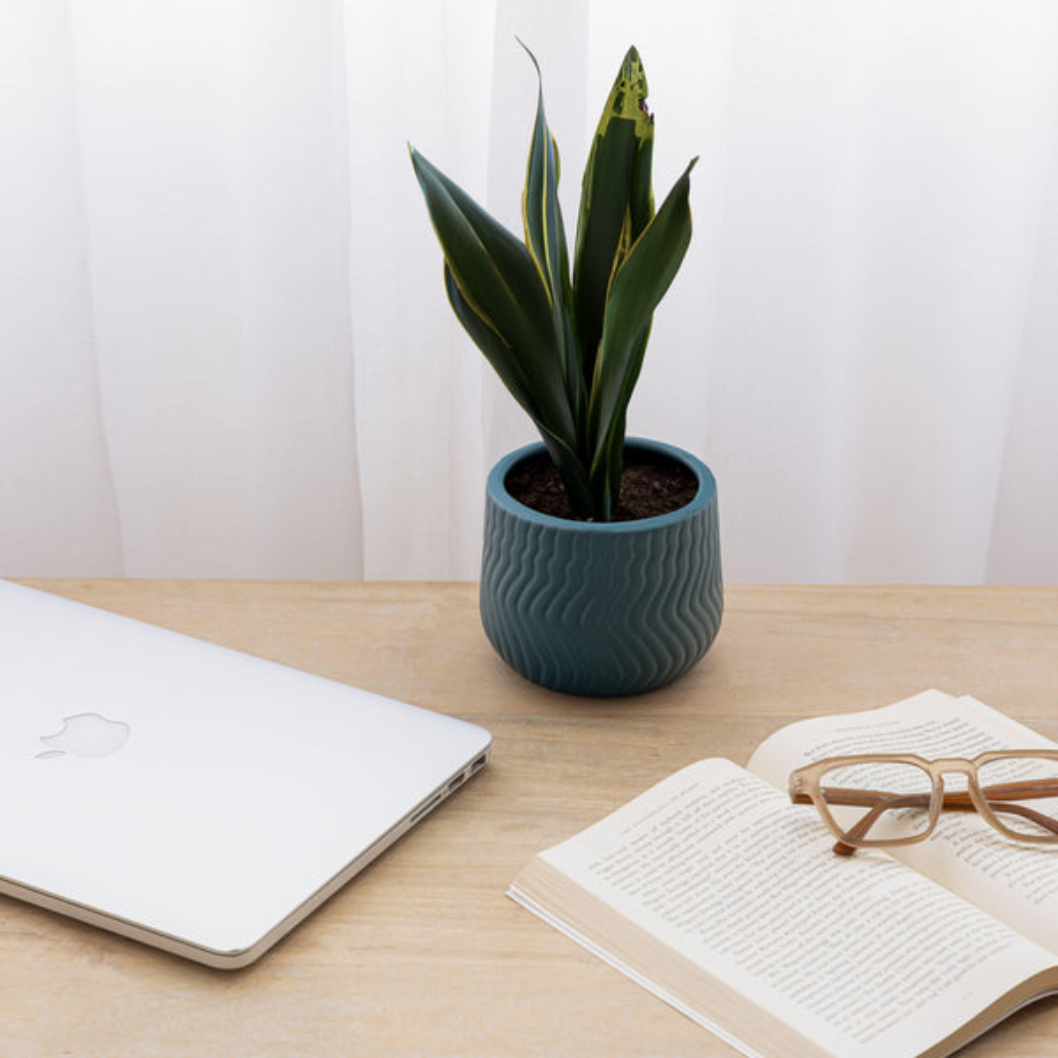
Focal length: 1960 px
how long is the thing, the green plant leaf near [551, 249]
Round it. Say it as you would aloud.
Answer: Twenty-two centimetres.
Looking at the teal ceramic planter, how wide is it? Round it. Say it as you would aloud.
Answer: Fourteen centimetres.
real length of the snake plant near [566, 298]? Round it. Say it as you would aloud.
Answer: Twenty-five centimetres.
